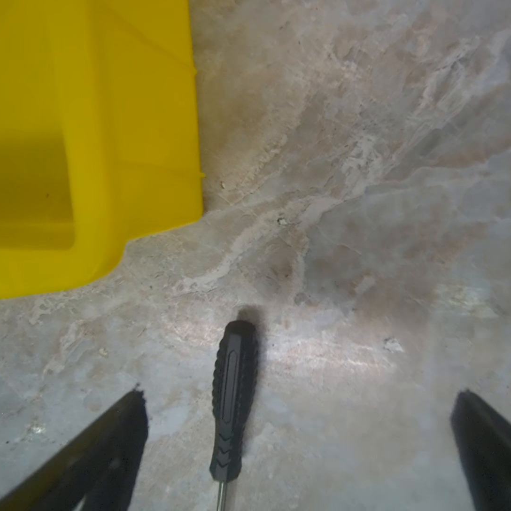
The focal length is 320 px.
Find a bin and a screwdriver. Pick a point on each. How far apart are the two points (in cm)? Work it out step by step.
Bin: pixel (38, 145), depth ≈ 16.1 cm
Screwdriver: pixel (238, 349), depth ≈ 14.6 cm
Offset in the image plane ≈ 13.9 cm
Depth offset = 16.1 - 14.6 = 1.5 cm
Straight-line distance = √(offset in the image plane² + depth offset²) = √(13.9² + 1.5²) = 14.0 cm
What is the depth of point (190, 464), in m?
0.17
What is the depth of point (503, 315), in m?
0.14
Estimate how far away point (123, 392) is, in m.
0.18
